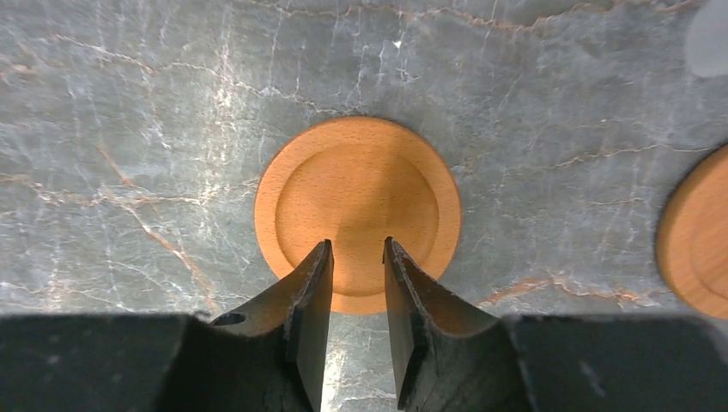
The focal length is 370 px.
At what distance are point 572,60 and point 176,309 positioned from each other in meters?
0.209

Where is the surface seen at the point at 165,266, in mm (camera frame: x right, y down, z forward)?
(-93, 28, 175)

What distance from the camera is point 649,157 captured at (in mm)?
159

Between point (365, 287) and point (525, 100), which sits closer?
point (525, 100)

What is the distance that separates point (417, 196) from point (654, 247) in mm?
115

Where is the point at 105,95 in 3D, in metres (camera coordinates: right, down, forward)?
(-0.107, -0.046, 0.153)

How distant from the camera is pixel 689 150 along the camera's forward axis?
0.158 meters

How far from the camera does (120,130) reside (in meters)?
0.157

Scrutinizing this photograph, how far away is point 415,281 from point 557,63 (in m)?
0.112

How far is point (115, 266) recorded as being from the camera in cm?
17.5

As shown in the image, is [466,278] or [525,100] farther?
[466,278]

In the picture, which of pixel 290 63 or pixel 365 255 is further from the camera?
pixel 365 255

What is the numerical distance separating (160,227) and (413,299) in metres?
0.133

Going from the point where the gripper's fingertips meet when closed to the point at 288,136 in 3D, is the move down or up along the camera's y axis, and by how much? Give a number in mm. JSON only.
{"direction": "up", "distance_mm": 47}

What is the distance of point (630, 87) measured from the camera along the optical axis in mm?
150

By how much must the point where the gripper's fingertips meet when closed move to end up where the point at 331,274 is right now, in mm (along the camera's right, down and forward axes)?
(-10, 8, -12)

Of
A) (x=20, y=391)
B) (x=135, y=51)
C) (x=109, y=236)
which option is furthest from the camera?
(x=109, y=236)

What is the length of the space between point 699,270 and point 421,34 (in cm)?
16.4

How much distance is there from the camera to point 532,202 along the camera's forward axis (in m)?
0.165

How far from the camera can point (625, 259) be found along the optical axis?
0.173 m

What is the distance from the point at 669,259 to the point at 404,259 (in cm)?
13.3

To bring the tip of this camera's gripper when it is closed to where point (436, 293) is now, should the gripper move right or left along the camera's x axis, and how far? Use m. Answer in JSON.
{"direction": "right", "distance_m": 0.020}

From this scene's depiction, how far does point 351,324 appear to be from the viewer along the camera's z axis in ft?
0.602

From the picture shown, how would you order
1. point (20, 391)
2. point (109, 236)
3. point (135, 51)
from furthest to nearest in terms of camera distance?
point (109, 236) → point (135, 51) → point (20, 391)

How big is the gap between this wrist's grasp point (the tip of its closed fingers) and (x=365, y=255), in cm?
2.0

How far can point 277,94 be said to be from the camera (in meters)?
0.152

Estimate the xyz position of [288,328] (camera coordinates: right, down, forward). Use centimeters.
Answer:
(-1.4, 2.2, 6.9)
